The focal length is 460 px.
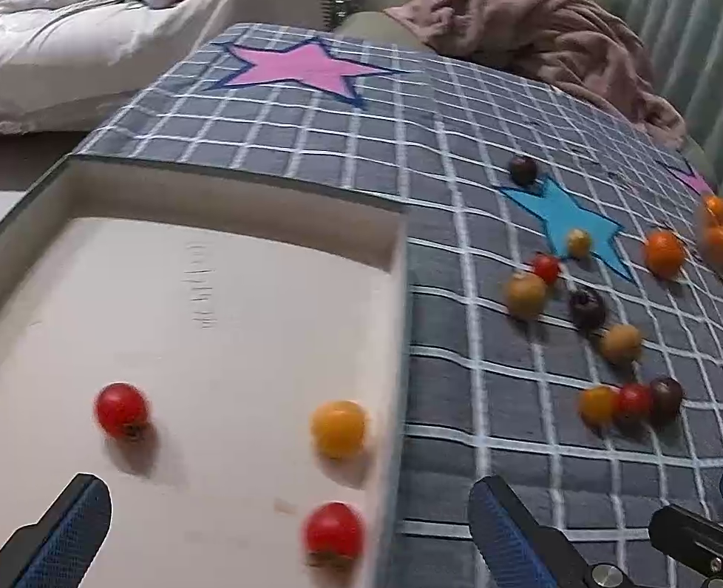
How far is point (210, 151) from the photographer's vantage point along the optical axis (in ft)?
1.03

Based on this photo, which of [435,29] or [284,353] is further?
[435,29]

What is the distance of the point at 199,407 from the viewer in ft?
0.57

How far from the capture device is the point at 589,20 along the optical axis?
833 mm

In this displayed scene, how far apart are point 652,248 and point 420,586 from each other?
1.053 feet

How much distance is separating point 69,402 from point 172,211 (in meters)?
0.13

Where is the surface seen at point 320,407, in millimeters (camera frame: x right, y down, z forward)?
(-17, 47, 187)

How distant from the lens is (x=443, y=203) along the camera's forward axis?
0.32 meters

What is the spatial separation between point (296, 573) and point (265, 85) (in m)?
0.42

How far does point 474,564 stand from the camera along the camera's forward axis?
0.15 m

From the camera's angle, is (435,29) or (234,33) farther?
(435,29)

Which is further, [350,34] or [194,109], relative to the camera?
[350,34]

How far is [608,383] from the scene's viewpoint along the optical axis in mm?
236

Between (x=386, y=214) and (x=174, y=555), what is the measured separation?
0.641 ft

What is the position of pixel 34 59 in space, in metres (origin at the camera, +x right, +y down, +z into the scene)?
(-0.811, -0.660, 0.854)

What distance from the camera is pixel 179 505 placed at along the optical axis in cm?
14.4

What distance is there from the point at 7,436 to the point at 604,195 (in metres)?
0.49

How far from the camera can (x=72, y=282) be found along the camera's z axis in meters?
0.20

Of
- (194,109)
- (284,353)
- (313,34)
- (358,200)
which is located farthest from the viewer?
(313,34)

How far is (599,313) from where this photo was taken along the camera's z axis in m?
0.25

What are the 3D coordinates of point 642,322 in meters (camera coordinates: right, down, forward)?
(0.202, 0.014, 0.282)

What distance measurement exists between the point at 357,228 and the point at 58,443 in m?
0.19

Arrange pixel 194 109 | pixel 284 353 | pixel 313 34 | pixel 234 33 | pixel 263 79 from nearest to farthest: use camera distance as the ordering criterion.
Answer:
pixel 284 353, pixel 194 109, pixel 263 79, pixel 234 33, pixel 313 34
